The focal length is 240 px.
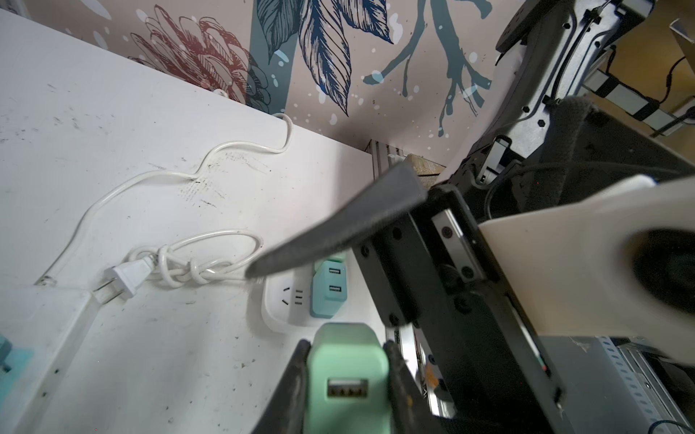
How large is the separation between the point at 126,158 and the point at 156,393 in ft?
0.898

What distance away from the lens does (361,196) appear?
0.098m

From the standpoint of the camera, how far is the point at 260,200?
1.194 ft

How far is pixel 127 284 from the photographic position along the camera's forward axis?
8.68 inches

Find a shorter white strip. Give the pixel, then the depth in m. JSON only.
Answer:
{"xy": [279, 304], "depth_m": 0.255}

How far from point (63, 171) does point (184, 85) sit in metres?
0.253

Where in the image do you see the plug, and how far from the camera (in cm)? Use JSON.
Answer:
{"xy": [348, 379], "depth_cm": 7.3}

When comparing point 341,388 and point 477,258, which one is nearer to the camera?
point 341,388

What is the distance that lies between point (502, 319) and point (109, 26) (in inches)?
28.77

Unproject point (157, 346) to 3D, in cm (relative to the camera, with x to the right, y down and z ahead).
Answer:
(-17.1, 11.4, 22.1)

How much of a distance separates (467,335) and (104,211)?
366mm

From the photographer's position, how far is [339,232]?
9.1cm

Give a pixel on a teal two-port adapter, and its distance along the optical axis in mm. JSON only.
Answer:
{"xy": [328, 289], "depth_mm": 235}

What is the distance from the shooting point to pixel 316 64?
491 millimetres

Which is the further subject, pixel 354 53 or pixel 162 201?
pixel 354 53

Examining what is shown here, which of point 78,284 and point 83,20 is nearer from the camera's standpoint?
point 78,284

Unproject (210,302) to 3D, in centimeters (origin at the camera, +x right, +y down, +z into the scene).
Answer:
(-14.3, 9.0, 25.8)

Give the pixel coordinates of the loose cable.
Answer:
(169,268)

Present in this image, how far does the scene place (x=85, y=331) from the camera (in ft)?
0.675

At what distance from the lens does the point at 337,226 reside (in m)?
0.091

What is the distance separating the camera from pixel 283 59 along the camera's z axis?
19.17 inches
